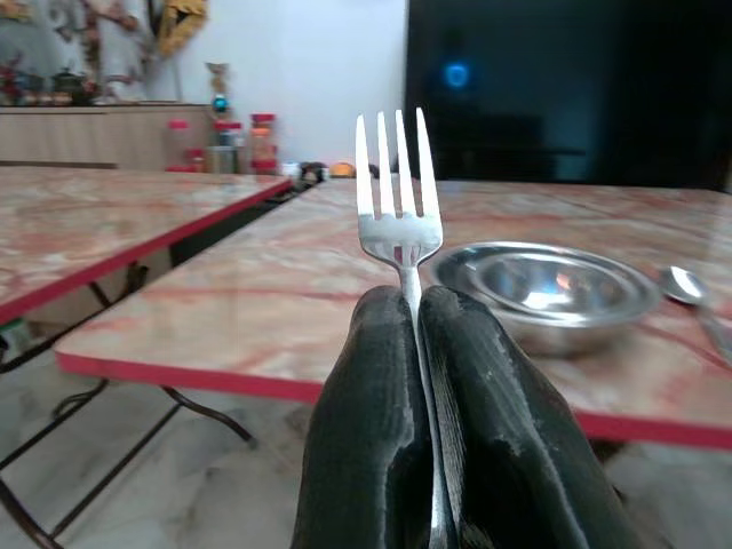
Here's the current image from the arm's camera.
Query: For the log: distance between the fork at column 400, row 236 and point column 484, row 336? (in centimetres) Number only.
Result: 5.8
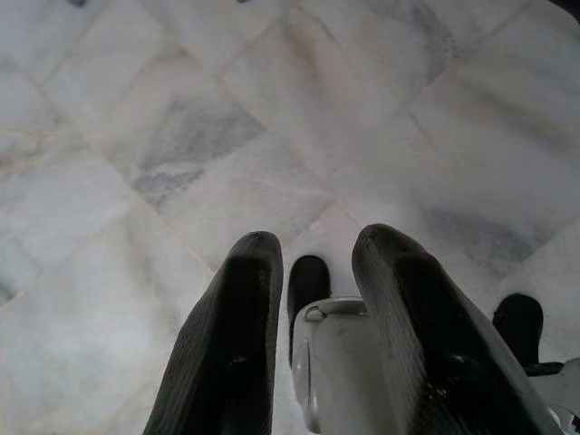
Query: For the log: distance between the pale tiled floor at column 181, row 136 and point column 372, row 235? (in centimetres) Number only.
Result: 65.9
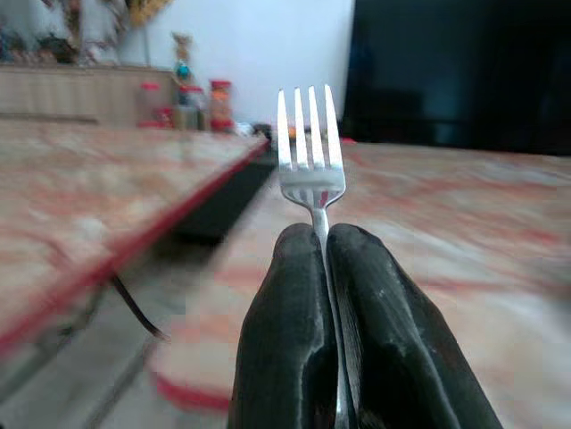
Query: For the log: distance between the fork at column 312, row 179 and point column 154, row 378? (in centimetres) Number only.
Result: 16.7
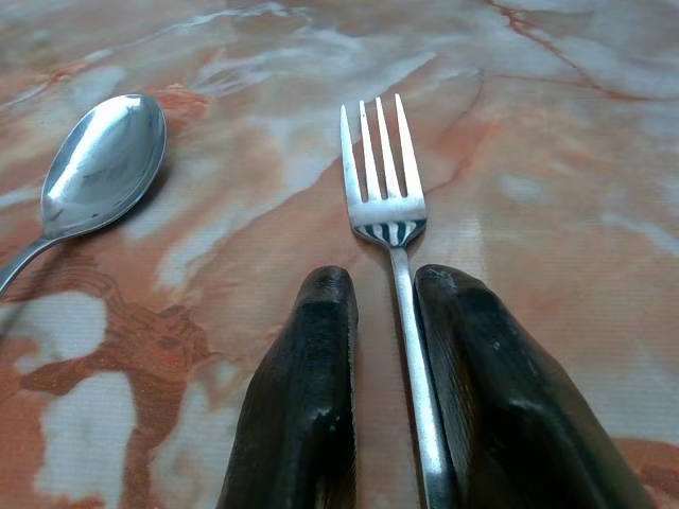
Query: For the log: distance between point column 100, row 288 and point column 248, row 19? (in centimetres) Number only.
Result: 19.2
